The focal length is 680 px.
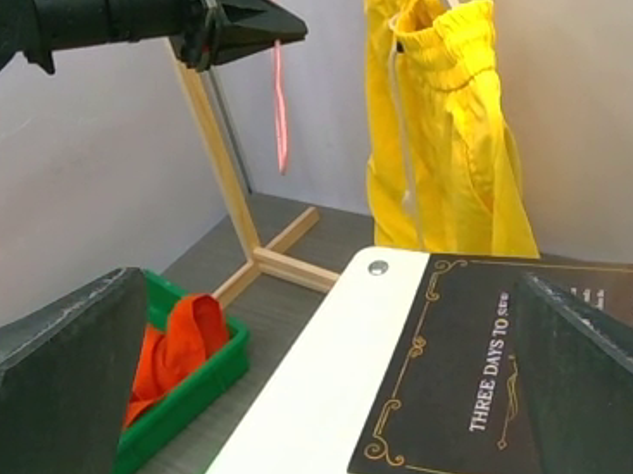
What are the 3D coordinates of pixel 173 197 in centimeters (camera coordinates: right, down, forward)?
(-22.8, -6.4, 108.4)

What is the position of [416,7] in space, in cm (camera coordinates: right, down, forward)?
(8.9, -20.5, 59.1)

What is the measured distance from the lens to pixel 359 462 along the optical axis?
0.278 meters

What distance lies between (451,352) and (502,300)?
42 mm

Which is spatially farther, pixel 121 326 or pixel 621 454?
pixel 121 326

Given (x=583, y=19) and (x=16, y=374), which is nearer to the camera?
(x=16, y=374)

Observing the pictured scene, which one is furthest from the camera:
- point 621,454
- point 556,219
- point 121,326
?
point 556,219

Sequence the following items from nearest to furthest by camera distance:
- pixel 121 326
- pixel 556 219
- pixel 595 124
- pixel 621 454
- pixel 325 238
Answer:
pixel 621 454, pixel 121 326, pixel 595 124, pixel 556 219, pixel 325 238

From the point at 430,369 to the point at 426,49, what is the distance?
280 millimetres

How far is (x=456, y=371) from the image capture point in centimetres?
30.6

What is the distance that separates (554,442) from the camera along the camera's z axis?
0.117 m

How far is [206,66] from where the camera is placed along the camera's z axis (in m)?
0.537

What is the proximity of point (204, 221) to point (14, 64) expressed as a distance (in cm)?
40.3

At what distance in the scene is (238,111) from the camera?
110.5cm

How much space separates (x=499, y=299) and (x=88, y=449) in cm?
25.3

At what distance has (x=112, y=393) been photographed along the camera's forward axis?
13.1 cm

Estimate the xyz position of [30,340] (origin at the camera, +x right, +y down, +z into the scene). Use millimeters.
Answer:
(-42, 15, 101)

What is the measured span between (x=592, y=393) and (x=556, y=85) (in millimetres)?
713

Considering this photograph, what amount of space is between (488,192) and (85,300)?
0.376 metres

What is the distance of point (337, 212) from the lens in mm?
1078

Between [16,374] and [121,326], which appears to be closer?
[16,374]

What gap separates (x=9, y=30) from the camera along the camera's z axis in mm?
436

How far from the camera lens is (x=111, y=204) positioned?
995 millimetres
